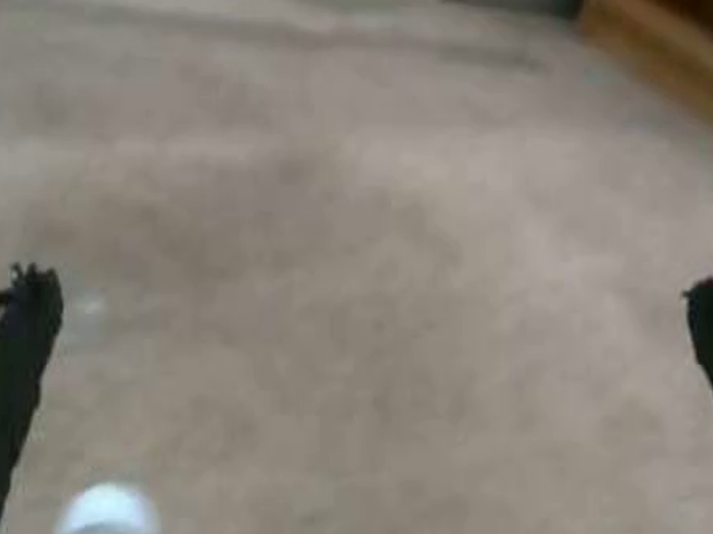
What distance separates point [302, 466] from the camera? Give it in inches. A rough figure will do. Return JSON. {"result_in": 14}
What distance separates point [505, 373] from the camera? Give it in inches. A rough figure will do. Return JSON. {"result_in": 18}
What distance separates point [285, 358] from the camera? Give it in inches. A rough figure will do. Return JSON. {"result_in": 16}
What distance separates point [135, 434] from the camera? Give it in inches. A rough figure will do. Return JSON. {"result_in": 13}
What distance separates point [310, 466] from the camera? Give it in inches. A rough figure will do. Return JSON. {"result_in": 14}
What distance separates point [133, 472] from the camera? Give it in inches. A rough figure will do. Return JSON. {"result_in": 12}
